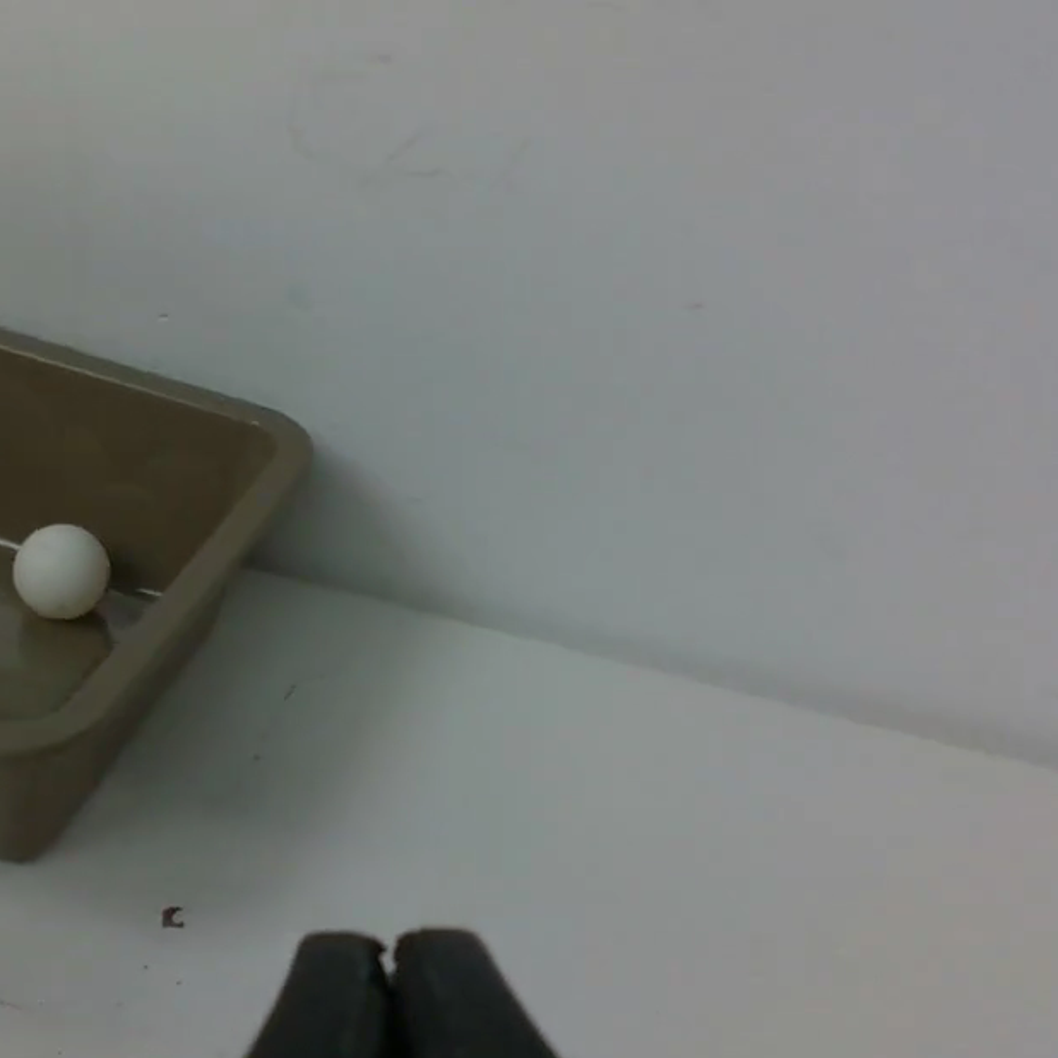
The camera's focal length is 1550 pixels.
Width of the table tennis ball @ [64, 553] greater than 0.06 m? no
